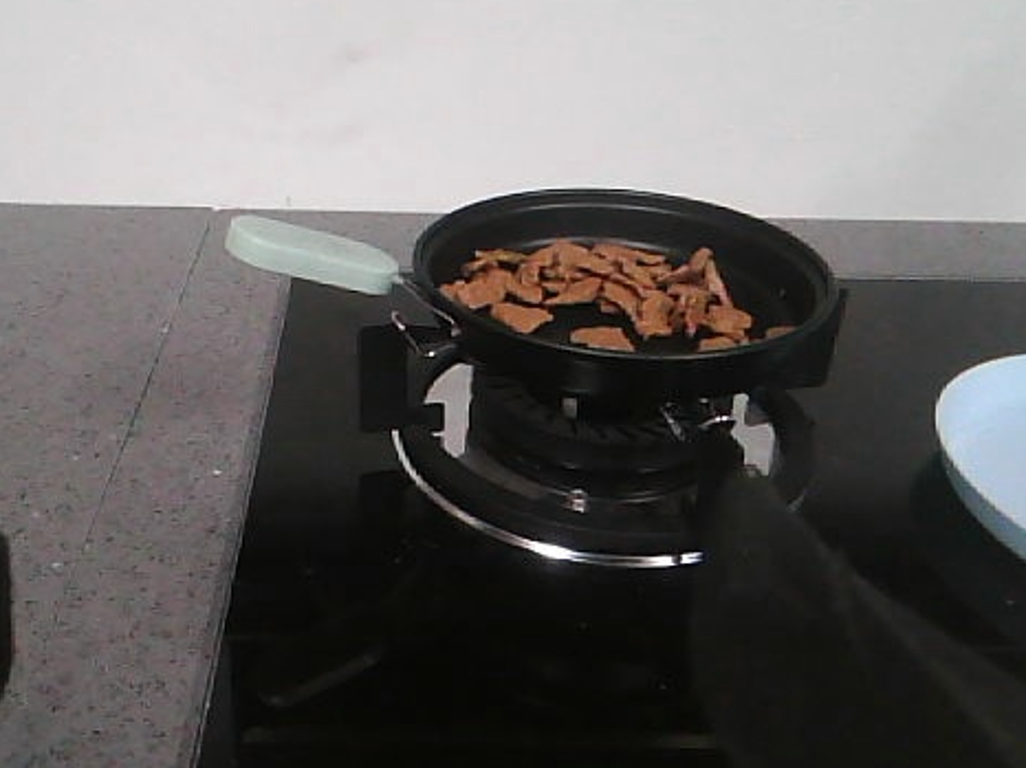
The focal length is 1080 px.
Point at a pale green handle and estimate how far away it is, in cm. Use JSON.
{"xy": [271, 245], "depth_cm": 37.6}
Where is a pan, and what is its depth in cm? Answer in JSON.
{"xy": [780, 278], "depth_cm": 45.1}
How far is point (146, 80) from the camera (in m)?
0.673
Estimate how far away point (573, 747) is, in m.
0.330
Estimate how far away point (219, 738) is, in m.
0.332
